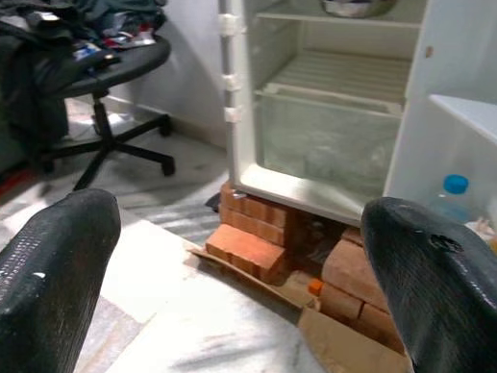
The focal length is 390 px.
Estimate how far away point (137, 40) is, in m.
1.141
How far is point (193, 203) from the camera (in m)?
1.247
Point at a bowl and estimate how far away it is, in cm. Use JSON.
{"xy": [360, 0], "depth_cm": 70.4}
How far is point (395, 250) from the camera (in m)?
0.081
